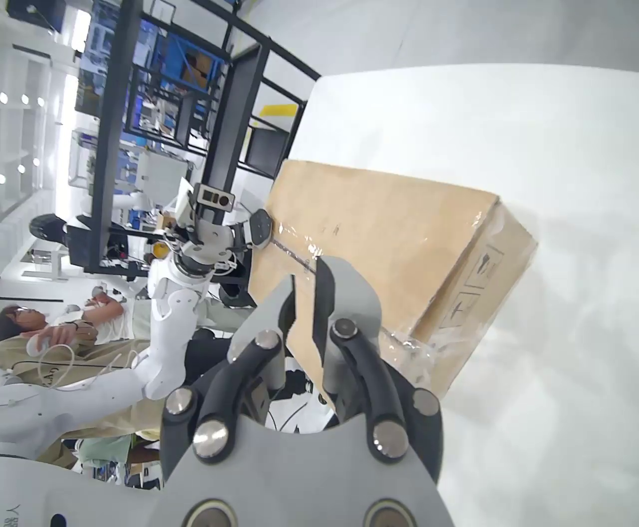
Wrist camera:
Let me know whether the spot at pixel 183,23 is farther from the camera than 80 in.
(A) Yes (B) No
(A) Yes
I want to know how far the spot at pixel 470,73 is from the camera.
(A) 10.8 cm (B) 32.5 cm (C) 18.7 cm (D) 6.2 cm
(B) 32.5 cm
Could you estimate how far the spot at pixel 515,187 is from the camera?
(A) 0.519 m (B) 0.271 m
(B) 0.271 m
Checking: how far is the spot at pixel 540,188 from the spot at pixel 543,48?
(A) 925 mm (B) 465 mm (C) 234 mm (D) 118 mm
(A) 925 mm
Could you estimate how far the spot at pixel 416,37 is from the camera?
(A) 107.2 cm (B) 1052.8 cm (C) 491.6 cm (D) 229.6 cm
(A) 107.2 cm
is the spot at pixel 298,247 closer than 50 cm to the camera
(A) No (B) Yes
(B) Yes
